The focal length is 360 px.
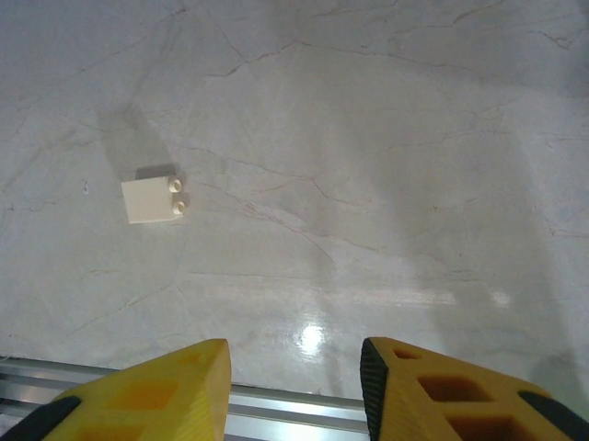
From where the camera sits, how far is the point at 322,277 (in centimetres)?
25.0

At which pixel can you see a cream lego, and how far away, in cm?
(152, 198), 26.0 cm

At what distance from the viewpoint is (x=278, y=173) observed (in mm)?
244

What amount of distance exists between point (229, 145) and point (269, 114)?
0.117ft

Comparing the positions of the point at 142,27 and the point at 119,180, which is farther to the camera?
the point at 119,180

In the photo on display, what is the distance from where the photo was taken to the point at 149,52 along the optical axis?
25.5 cm

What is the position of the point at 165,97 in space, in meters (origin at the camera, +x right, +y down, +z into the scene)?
(-0.090, -0.089, 0.258)

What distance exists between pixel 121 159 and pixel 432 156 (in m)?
0.23

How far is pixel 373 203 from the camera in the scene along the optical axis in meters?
0.23

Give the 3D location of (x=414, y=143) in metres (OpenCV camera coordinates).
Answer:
(0.075, -0.047, 0.216)

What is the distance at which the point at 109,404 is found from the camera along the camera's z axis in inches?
2.41

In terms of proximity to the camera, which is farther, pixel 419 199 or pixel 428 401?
pixel 419 199

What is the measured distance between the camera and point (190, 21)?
242 mm

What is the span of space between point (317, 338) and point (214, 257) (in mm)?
96

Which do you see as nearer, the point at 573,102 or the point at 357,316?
the point at 573,102

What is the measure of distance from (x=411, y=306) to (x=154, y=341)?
0.695ft

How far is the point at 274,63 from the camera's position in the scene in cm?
23.1

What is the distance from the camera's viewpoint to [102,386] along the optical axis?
0.07 metres
